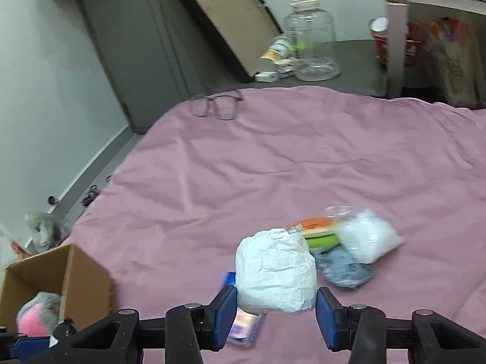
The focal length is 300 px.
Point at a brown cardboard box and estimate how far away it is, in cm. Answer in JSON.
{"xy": [27, 277], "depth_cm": 32.1}
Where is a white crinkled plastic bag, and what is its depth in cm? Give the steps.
Position in the image: (275, 264)
Edges: (273, 229), (276, 310)
Size in the image = sqrt((276 - 273)^2 + (310 - 229)^2) = 81 px
Real size: about 3.9 cm
Distance = focal length * real size / size in the image = 300 * 3.9 / 81 = 14.4 cm
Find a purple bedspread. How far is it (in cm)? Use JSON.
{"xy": [483, 192], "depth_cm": 34.5}
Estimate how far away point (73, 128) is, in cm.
123.1
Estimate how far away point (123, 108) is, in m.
1.511
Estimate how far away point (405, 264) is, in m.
0.303
